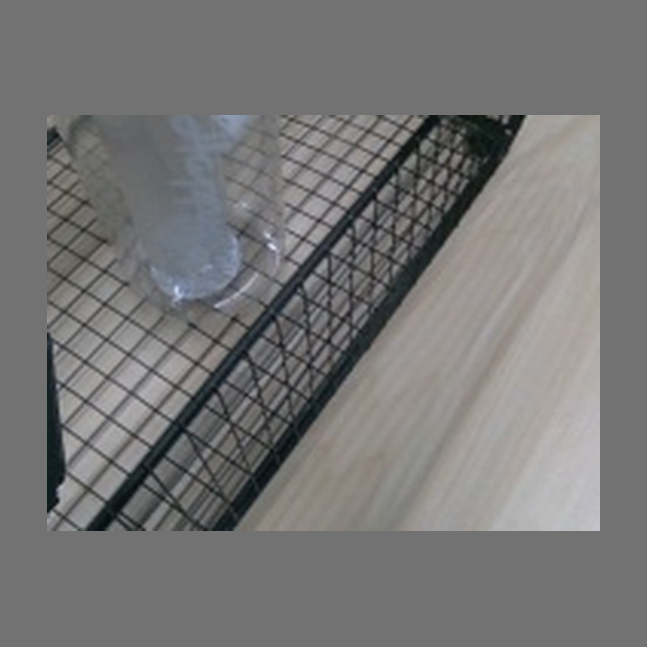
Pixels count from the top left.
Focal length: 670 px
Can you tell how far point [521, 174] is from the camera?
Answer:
0.341 m
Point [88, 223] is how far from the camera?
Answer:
0.329 m
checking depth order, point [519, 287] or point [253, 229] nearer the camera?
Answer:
Point [253, 229]
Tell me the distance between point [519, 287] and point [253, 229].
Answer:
0.132 m
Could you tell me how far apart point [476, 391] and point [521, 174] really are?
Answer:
0.126 m
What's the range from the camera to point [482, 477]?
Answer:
0.264 m
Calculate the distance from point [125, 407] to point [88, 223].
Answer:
0.104 m
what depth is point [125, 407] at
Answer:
0.279 m
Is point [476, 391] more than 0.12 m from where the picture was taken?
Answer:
Yes
